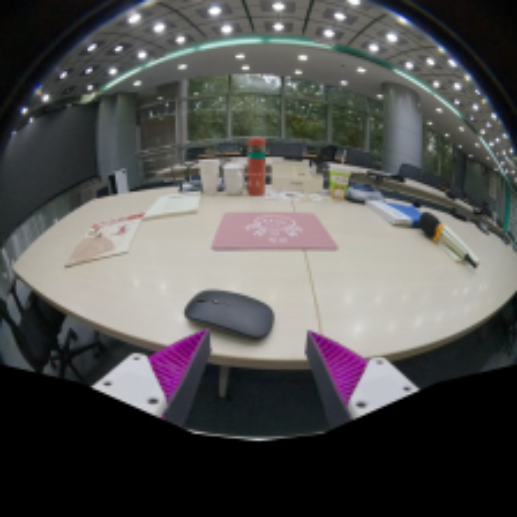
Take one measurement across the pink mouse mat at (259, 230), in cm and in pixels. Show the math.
Real size ≈ 26.0 cm
Opposite edges: (218, 230), (326, 230)
Apparent size = 326 - 218 = 108 px
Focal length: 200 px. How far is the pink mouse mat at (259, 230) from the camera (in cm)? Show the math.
Depth = focal length × real size / apparent size = 200 × 26.0 / 108 = 48.1 cm
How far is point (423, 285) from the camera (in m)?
0.290
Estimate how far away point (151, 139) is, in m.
4.267
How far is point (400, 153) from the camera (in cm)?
292.2
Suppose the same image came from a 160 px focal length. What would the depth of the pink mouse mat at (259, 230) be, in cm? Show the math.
Depth = focal length × real size / apparent size = 160 × 26.0 / 108 = 38.5 cm
